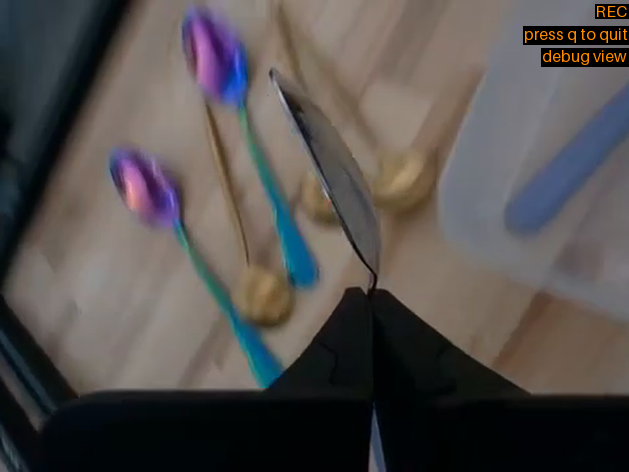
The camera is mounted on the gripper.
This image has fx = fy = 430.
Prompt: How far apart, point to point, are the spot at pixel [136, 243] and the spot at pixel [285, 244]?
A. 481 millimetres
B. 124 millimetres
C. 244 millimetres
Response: B.

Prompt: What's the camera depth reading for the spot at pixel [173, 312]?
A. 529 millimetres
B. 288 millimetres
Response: B.

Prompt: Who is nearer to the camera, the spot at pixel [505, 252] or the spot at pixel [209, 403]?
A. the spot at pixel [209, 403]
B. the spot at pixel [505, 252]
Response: A.

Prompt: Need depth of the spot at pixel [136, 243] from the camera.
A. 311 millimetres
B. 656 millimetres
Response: A.

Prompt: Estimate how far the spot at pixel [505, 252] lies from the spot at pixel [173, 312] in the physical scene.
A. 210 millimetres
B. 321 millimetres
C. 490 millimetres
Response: A.

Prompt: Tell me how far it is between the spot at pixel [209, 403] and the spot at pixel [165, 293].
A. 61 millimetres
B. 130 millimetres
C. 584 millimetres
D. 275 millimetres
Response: D.

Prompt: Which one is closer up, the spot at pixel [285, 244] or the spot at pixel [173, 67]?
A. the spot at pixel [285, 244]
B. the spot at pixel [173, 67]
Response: A.

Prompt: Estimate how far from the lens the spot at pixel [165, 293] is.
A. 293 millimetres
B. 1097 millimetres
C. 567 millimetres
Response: A.

